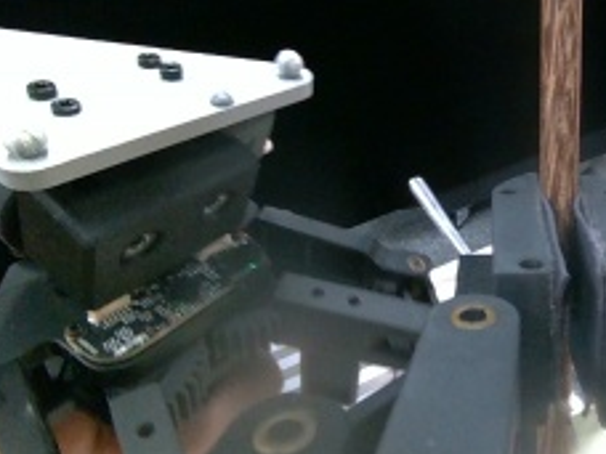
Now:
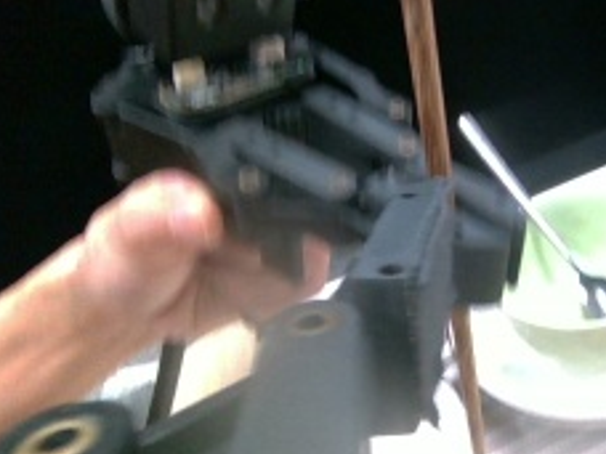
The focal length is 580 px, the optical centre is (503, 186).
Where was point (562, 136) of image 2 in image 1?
[508, 156]
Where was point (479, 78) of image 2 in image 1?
[427, 96]
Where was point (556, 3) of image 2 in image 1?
[506, 24]
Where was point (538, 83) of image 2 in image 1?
[486, 103]
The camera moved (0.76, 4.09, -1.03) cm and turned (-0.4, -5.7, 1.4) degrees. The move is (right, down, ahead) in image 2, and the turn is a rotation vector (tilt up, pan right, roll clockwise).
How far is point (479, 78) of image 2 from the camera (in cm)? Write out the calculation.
Match in image 1: (427, 96)
Lens distortion: small
With the camera's turn undone = (427, 96) rotated by (0.4, 5.7, -1.4) degrees = (483, 94)
Disparity in y = 94 - 78 = 16 px
Pixels from centre = 94 - 186 = -92 px
Depth = (focal length * move down - pixels from centre * move ahead) / disparity = (580 * 4.09 - (-92) * (-1.03)) / 16 = (2372.2 - 94.76) / 16 = 2277.44 / 16 = 142.3 cm
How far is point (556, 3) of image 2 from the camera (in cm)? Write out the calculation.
Match in image 1: (506, 24)
Lens distortion: small
With the camera's turn undone = (506, 24) rotated by (0.4, 5.7, -1.4) degrees = (560, 18)
Disparity in y = 18 - 3 = 15 px
Pixels from centre = 18 - 186 = -168 px
Depth = (focal length * move down - pixels from centre * move ahead) / disparity = (580 * 4.09 - (-168) * (-1.03)) / 15 = (2372.2 - 173.04) / 15 = 2199.16 / 15 = 146.6 cm
